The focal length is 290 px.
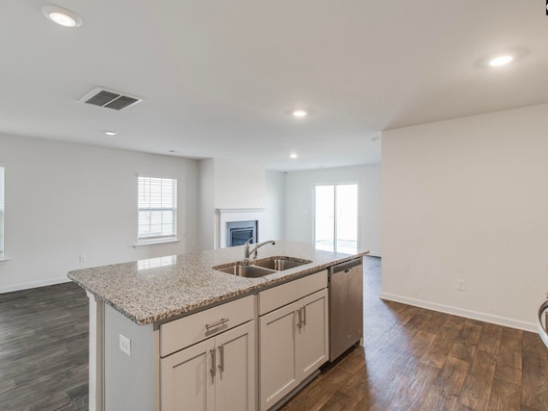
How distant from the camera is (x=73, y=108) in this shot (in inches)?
121

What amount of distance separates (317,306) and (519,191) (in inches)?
107

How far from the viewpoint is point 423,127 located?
12.5 feet

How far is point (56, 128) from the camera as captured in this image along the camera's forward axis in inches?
154

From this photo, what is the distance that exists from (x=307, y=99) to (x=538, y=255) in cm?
296

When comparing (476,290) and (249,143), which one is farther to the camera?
(249,143)

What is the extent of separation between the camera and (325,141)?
191 inches

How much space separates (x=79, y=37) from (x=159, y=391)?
81.5 inches

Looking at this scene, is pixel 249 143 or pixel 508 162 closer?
pixel 508 162

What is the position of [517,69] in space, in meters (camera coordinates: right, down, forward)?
(1.89, -1.05, 2.28)

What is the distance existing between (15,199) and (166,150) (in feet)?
8.11

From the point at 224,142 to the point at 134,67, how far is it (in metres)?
2.69

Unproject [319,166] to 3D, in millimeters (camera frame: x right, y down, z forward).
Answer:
(1238, -1089, 7974)

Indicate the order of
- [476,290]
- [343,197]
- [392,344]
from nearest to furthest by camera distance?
[392,344] < [476,290] < [343,197]

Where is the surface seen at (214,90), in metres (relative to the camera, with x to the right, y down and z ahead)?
(-0.55, -1.06, 2.63)

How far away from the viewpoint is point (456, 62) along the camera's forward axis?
214 cm

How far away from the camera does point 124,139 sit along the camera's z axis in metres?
4.57

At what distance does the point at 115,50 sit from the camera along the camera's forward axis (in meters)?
1.93

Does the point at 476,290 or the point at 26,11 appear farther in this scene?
the point at 476,290

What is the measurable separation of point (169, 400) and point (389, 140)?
3918mm

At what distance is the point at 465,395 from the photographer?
6.93 feet

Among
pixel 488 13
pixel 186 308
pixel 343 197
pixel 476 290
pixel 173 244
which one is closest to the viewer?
pixel 186 308

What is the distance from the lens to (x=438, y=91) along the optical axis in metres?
2.70
